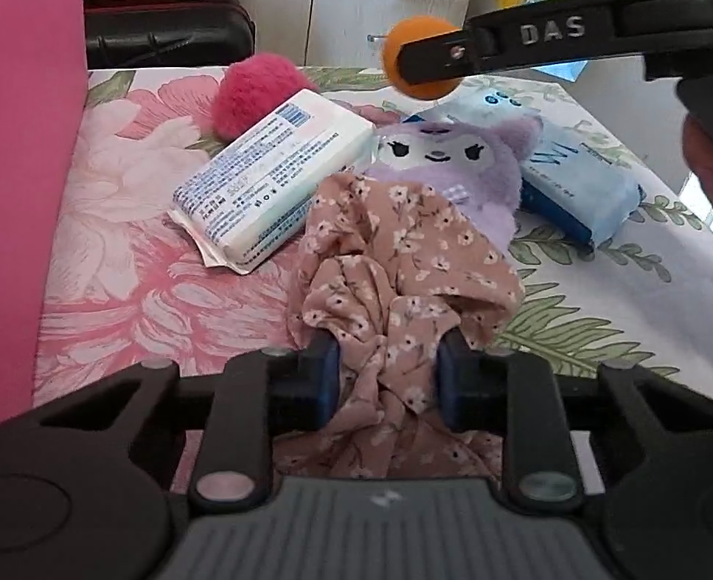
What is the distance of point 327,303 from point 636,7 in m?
0.11

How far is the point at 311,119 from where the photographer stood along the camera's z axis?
21.6cm

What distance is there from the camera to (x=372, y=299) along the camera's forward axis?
0.459 ft

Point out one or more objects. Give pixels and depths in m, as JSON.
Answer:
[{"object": "floral cloth", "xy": [403, 260], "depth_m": 0.148}, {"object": "bed", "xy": [635, 290], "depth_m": 0.237}, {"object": "purple plush", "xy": [451, 164], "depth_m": 0.218}]

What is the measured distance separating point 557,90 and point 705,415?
38.3 centimetres

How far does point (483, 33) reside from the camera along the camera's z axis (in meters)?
0.15

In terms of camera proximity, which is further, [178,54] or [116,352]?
[178,54]

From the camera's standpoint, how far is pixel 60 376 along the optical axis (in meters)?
0.16

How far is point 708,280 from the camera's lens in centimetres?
25.1

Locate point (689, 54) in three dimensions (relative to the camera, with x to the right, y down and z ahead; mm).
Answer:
(95, -63, 125)

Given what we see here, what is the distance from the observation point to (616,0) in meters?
0.12

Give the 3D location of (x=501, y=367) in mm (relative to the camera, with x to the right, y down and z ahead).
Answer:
(28, 16, 106)

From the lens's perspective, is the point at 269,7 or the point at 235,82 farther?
the point at 269,7

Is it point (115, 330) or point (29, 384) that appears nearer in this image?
point (29, 384)

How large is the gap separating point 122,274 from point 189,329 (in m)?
0.04

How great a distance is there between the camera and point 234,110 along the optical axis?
0.25m

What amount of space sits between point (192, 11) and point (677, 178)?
71.0cm

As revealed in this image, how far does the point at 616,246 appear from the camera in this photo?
0.26 m
